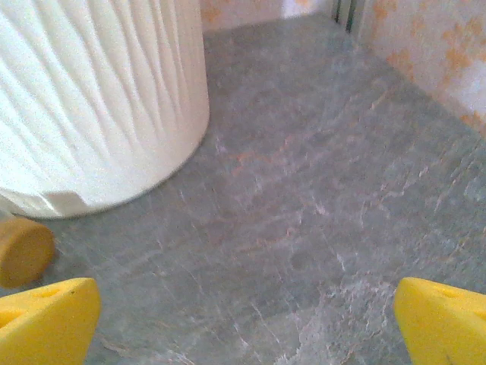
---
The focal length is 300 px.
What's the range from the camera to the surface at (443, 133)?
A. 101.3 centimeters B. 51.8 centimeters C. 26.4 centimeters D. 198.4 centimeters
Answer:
C.
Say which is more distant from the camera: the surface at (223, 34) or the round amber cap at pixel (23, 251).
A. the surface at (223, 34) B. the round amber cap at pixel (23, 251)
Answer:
A.
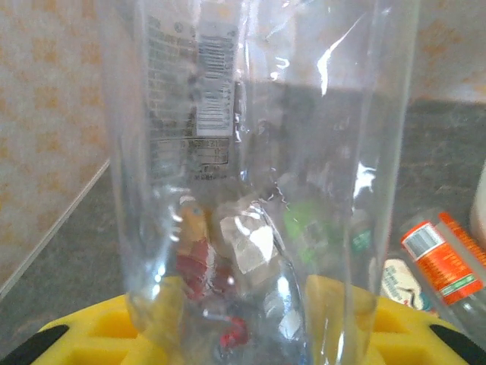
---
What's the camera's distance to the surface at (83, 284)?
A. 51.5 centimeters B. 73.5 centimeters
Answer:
A.
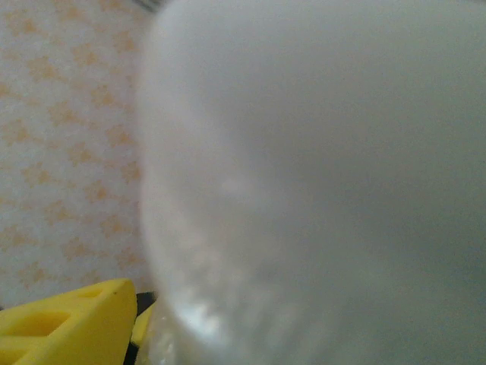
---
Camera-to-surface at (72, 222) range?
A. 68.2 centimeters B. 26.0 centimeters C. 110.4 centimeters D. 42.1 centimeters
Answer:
A.
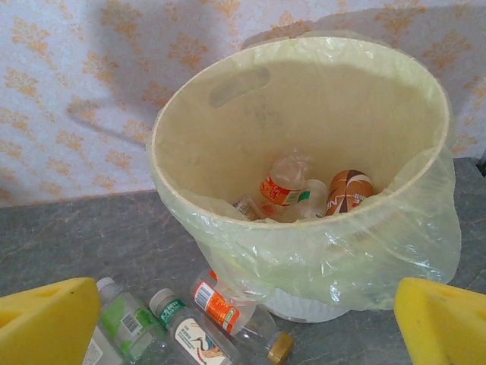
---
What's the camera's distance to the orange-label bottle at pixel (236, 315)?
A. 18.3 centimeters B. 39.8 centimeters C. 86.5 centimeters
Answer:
B.
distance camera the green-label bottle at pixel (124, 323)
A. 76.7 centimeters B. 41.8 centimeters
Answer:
B.
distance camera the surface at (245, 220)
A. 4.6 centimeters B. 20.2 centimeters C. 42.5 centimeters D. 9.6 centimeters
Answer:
B.
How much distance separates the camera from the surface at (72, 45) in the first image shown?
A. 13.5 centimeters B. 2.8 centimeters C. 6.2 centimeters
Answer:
A.
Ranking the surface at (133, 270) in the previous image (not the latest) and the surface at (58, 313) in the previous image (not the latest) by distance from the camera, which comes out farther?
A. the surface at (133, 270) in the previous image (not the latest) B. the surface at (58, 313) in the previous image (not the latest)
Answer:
A.
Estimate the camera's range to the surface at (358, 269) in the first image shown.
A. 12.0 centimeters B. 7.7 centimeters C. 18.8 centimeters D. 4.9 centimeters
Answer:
C.
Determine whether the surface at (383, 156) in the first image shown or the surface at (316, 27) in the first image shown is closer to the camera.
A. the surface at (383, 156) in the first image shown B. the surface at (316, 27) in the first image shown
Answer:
A.
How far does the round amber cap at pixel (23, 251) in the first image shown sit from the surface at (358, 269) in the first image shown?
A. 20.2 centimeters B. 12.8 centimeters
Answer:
A.
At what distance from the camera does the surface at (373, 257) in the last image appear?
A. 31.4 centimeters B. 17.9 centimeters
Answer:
B.
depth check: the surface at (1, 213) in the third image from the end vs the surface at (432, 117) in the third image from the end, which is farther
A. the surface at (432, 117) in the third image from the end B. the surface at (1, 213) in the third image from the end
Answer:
B.
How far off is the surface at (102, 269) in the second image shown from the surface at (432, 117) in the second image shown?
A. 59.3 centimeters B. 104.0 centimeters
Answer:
A.
